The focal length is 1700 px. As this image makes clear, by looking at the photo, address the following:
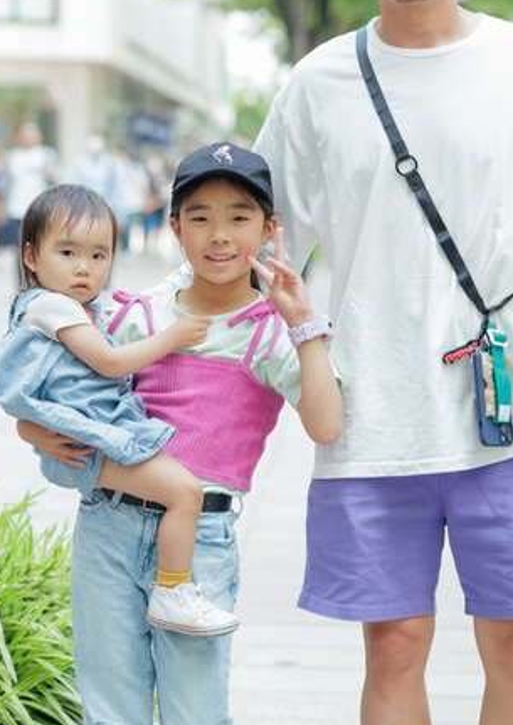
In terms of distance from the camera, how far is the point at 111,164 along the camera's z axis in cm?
1976

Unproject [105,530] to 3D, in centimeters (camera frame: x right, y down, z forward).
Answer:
(-27, 30, 304)

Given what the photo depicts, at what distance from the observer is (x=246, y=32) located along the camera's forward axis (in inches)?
1233

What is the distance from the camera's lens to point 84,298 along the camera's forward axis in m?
3.03

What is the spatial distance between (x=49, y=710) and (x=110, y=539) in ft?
2.72

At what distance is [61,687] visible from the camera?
149 inches

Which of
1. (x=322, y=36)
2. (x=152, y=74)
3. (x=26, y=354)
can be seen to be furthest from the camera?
(x=152, y=74)

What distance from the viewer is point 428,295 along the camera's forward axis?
3.04 m

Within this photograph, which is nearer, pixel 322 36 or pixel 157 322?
pixel 157 322

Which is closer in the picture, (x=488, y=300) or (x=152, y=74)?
(x=488, y=300)

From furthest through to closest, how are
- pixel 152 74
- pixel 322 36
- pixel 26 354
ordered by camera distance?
1. pixel 152 74
2. pixel 322 36
3. pixel 26 354

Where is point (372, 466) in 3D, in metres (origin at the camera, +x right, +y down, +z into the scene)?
(0.21, 0.19, 3.06)

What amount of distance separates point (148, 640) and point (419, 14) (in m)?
1.23

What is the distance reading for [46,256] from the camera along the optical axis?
3.01 meters

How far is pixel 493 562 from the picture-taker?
120 inches

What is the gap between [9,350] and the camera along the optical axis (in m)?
2.98

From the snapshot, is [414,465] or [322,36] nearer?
[414,465]

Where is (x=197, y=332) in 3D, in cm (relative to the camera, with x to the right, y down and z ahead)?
(-10, -5, 297)

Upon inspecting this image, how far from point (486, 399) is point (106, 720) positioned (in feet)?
2.96

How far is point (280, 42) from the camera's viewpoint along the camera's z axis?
31.8 meters

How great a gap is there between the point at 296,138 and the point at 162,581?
865 mm

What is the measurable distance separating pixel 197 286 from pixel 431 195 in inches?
17.7

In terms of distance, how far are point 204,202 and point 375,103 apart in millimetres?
359
